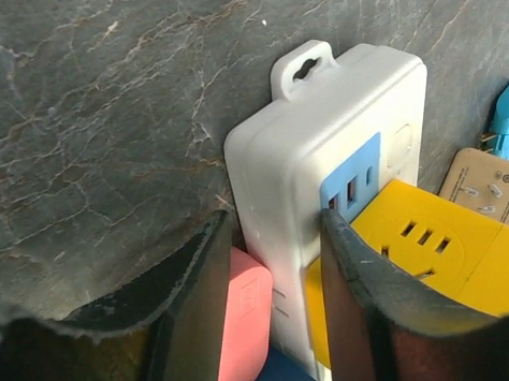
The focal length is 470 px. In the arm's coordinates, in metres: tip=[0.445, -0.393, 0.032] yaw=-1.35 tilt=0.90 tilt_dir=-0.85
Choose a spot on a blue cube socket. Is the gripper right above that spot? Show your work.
Blue cube socket: at (349, 189)
Spot straight below the gripper: (272, 217)
Offset right in the image ≈ 0.025 m
Offset up in the image ≈ 0.005 m
Image right, in the arm's axes = (cos(yaw), sin(yaw)) = (cos(-1.35), sin(-1.35)) = (0.219, -0.976)
Image up, in the arm's axes = (-sin(yaw), cos(yaw)) = (0.976, 0.219)
Move = offset right × image right + offset up × image up = 0.025 × (0.219, -0.976) + 0.005 × (0.976, 0.219) = (0.010, -0.023) m
New position = tip + move = (0.445, -0.393) + (0.010, -0.023) = (0.455, -0.416) m
Distance to move = √(0.010² + (-0.023)²) = 0.025 m
Lined up (within 0.02 m)? 0.025 ≥ 0.02, so no
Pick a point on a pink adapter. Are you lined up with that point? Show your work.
Pink adapter: at (247, 318)
Spot straight below the gripper: (272, 217)
Offset right in the image ≈ -0.011 m
Offset up in the image ≈ -0.039 m
Image right, in the arm's axes = (cos(yaw), sin(yaw)) = (cos(-1.35), sin(-1.35)) = (0.219, -0.976)
Image up, in the arm's axes = (-sin(yaw), cos(yaw)) = (0.976, 0.219)
Move = offset right × image right + offset up × image up = -0.011 × (0.219, -0.976) + (-0.039) × (0.976, 0.219) = (-0.040, 0.002) m
New position = tip + move = (0.445, -0.393) + (-0.040, 0.002) = (0.405, -0.391) m
Distance to move = √((-0.040)² + 0.002²) = 0.040 m
Lined up (within 0.02 m)? 0.040 ≥ 0.02, so no
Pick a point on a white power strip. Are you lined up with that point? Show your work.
White power strip: at (326, 144)
Spot straight below the gripper: (272, 217)
Offset right in the image ≈ 0.011 m
Offset up in the image ≈ 0.026 m
Image right, in the arm's axes = (cos(yaw), sin(yaw)) = (cos(-1.35), sin(-1.35)) = (0.219, -0.976)
Image up, in the arm's axes = (-sin(yaw), cos(yaw)) = (0.976, 0.219)
Move = offset right × image right + offset up × image up = 0.011 × (0.219, -0.976) + 0.026 × (0.976, 0.219) = (0.028, -0.005) m
New position = tip + move = (0.445, -0.393) + (0.028, -0.005) = (0.473, -0.398) m
Distance to move = √(0.028² + (-0.005)²) = 0.028 m
Lined up (within 0.02 m)? 0.028 ≥ 0.02, so no
